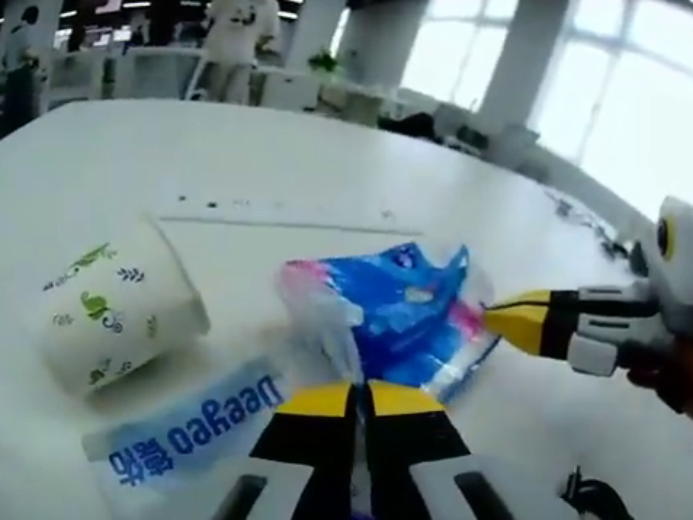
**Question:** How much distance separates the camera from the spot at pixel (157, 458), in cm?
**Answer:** 8.9 cm

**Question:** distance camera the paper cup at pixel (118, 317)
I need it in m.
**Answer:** 0.099 m

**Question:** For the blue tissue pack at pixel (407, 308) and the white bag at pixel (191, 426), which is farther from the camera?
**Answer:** the blue tissue pack

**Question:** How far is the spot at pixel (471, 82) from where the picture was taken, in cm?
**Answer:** 272.2 cm

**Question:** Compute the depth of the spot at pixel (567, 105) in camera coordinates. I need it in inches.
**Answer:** 69.6 in

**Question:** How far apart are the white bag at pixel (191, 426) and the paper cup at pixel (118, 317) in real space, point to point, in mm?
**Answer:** 54 mm

